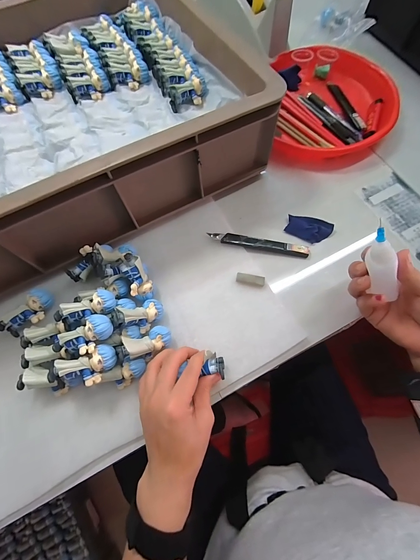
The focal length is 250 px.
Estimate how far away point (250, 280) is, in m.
0.329
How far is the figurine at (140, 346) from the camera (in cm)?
28.6
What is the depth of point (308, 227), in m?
0.352
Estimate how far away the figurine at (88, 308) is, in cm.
28.8
